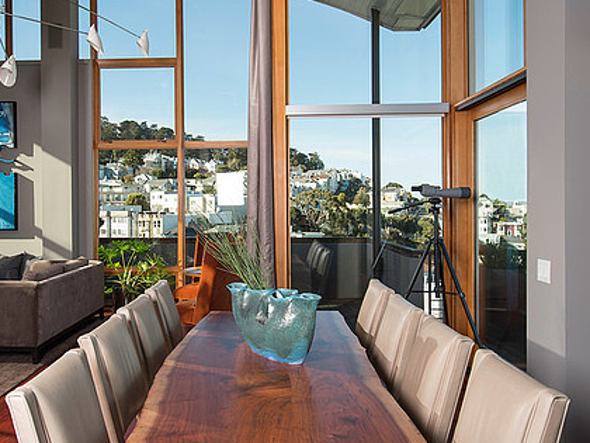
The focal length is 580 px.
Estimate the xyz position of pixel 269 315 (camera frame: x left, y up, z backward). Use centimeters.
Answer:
(11, -37, -225)

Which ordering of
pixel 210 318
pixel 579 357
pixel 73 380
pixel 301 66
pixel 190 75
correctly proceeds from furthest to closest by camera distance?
pixel 190 75
pixel 301 66
pixel 210 318
pixel 579 357
pixel 73 380

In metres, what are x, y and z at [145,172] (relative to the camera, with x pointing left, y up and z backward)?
(1.97, 0.65, -7.43)

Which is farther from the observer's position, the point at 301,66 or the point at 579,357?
the point at 301,66

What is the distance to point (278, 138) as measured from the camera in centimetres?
421

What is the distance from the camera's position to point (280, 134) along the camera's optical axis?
421cm

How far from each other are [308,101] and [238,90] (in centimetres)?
327

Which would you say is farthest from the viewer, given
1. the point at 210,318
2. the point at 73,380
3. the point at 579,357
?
the point at 210,318

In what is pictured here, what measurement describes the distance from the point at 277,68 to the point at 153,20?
12.8ft

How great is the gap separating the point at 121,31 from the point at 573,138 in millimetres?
6321

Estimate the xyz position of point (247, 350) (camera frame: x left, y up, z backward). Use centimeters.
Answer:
(21, -57, -253)

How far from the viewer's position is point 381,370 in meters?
2.66

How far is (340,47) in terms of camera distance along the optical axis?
4.37 meters

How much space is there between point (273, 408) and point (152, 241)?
597 centimetres

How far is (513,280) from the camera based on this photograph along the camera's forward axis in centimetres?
347

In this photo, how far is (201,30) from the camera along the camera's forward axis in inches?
291

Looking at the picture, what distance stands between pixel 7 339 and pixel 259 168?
2629mm

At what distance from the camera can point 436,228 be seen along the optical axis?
3.64 meters

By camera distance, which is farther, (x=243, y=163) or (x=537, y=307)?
(x=243, y=163)

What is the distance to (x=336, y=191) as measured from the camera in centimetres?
436

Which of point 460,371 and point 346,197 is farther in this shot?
point 346,197

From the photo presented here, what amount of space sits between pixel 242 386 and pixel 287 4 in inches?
123

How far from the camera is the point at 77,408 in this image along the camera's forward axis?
153cm
